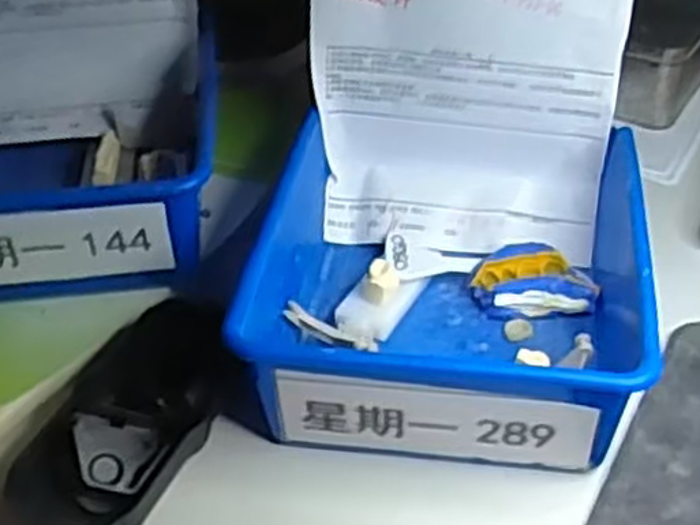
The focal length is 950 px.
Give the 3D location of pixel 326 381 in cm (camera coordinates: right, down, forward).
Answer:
(-0.8, 4.4, 35.7)

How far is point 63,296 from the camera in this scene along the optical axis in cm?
43.7

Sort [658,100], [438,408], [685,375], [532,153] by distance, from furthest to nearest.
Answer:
[658,100]
[532,153]
[685,375]
[438,408]

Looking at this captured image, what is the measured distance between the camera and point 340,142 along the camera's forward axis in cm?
47.7

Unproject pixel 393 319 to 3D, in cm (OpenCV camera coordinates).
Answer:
(2.0, 2.5, 42.8)

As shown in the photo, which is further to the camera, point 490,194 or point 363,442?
point 490,194

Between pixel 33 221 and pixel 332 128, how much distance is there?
0.148 meters

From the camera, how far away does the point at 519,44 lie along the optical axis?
1.435 ft

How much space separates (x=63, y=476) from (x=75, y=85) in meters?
0.249

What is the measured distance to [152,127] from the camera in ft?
1.687

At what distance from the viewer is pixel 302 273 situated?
0.428 m

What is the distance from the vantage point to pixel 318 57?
45.2 centimetres

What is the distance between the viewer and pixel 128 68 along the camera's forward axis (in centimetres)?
53.0

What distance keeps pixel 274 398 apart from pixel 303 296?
8.0 cm

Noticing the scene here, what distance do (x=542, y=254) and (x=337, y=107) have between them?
0.404 ft

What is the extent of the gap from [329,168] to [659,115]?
219 mm

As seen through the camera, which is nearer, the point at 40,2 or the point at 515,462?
the point at 515,462

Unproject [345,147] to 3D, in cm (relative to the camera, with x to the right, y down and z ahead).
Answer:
(-0.1, -5.8, 47.8)

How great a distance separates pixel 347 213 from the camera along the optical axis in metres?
0.482

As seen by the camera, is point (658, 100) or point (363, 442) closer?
point (363, 442)

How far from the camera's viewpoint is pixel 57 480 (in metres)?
0.357

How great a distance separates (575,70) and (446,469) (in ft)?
0.638

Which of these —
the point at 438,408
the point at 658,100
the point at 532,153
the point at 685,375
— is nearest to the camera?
the point at 438,408
